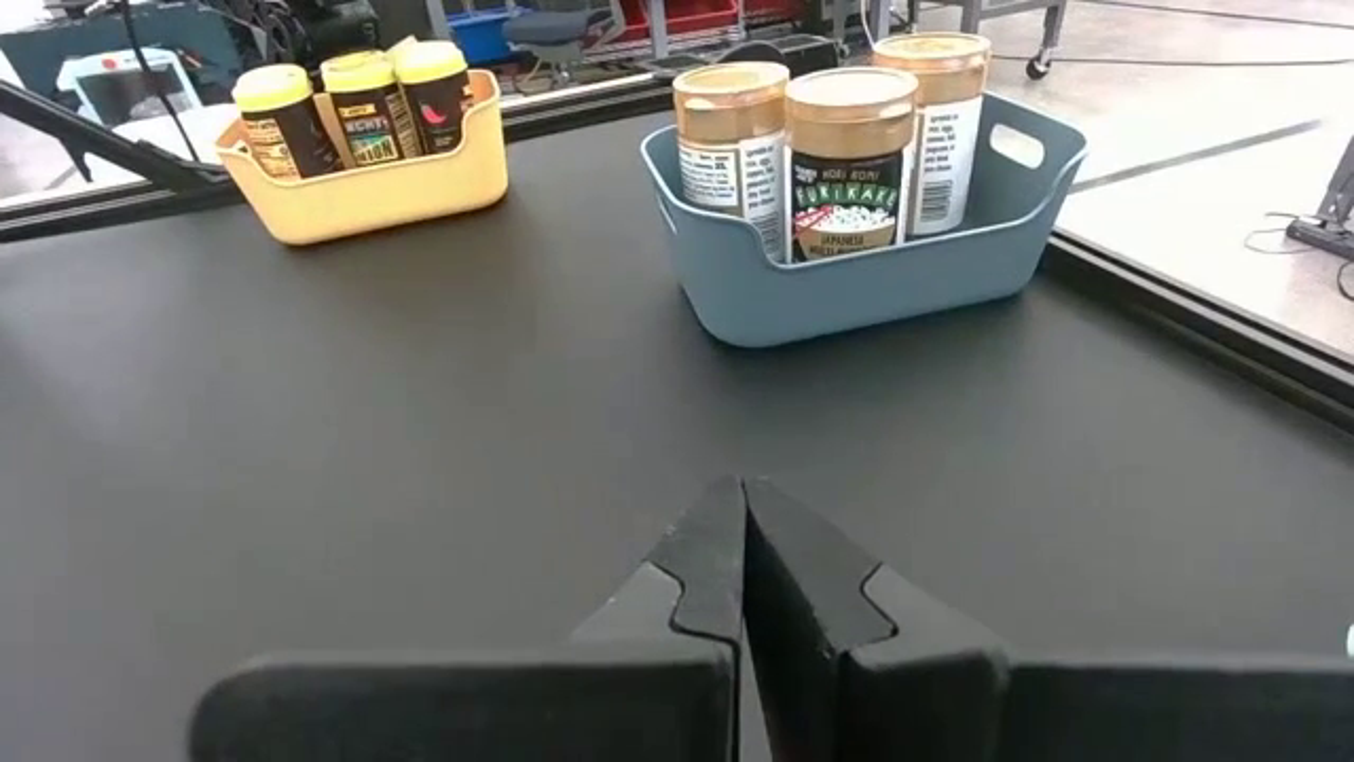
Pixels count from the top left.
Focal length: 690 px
Question: Were this image turned on its side clockwise, would the spice jar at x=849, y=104 be shown above or below the yellow lid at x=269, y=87?
(a) above
(b) below
Answer: b

Question: If someone wrongly assumed the yellow lid and the spice jar were equally far from the camera, would they underestimate or overestimate how big the spice jar is compared with the yellow lid?
(a) overestimate
(b) underestimate
Answer: a

Question: If the camera fired its flash, would the spice jar catch less of that light than the yellow lid?
(a) no
(b) yes
Answer: a

Question: Moving sideways at a steady speed, the yellow lid would exit the picture slowest by heading which way, left or right?
(a) right
(b) left
Answer: a

